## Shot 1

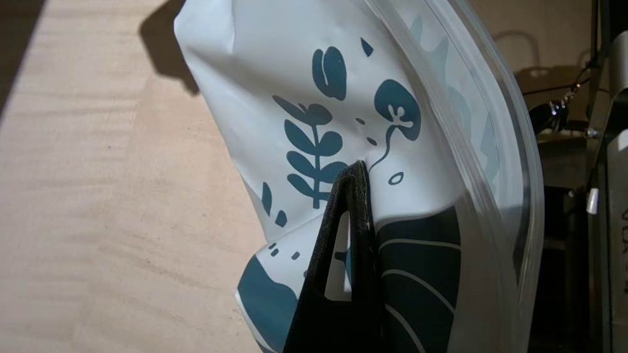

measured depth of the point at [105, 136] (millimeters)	222
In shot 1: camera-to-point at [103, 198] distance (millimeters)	211
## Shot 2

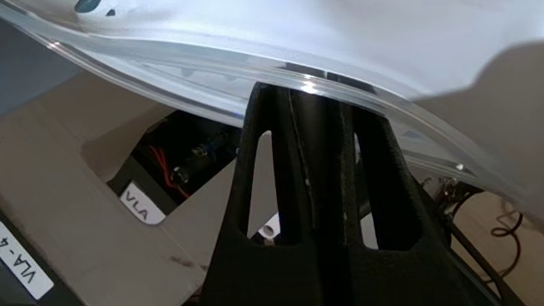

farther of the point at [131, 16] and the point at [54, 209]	point at [54, 209]
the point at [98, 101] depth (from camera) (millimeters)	331
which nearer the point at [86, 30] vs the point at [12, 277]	point at [86, 30]
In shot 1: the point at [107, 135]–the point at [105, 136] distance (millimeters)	1
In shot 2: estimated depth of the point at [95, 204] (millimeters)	295
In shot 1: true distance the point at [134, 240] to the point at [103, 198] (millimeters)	29
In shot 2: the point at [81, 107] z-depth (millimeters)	321
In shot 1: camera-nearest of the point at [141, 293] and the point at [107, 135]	point at [141, 293]
